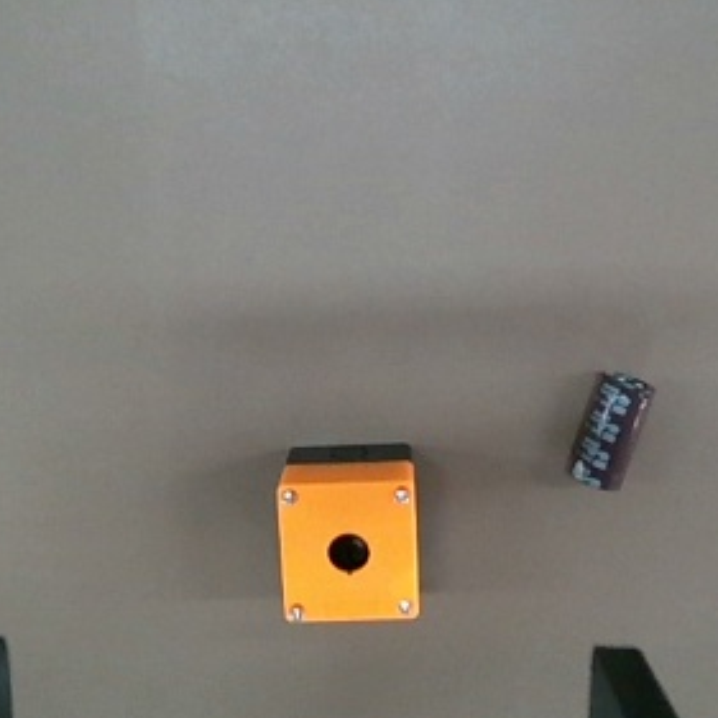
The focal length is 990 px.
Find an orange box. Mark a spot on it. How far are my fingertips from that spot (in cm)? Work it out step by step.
Where the fingertips would meet: pixel (309, 670), depth ≈ 16.4 cm
Orange box: pixel (348, 499), depth ≈ 51.5 cm
Ahead = object depth − fingertip depth = 51.5 − 16.4 = 35.1 cm
Right of the fingertips ≈ -0.3 cm
Down from the fingertips ≈ 3.8 cm
Distance = √(ahead² + right² + down²) = √(35.1² + (-0.3)² + 3.8²) = 35.3 cm
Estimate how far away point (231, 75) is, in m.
0.53
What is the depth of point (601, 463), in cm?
54.6
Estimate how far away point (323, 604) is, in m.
0.53
